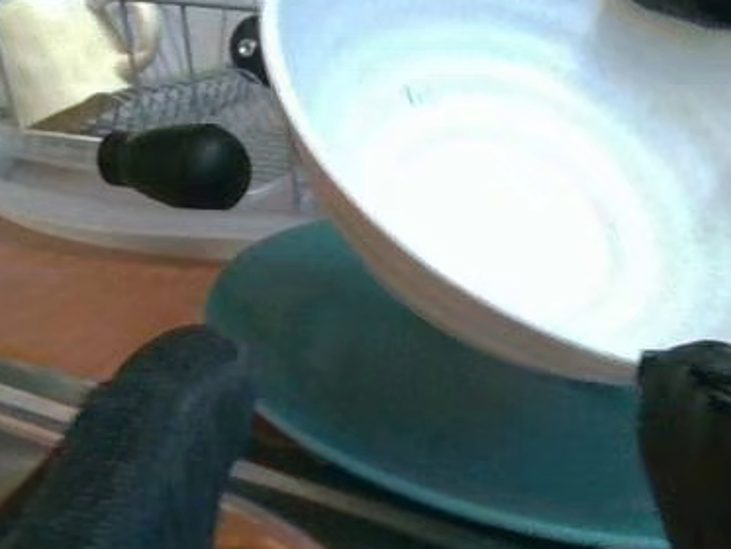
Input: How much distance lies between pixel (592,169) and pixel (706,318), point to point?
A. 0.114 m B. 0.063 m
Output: B
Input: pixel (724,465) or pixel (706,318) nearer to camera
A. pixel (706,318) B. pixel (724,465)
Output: B
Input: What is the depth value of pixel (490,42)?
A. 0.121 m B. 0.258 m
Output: B
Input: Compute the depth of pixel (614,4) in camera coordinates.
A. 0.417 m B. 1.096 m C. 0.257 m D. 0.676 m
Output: C
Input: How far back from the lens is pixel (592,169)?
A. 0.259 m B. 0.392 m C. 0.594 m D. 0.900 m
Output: A
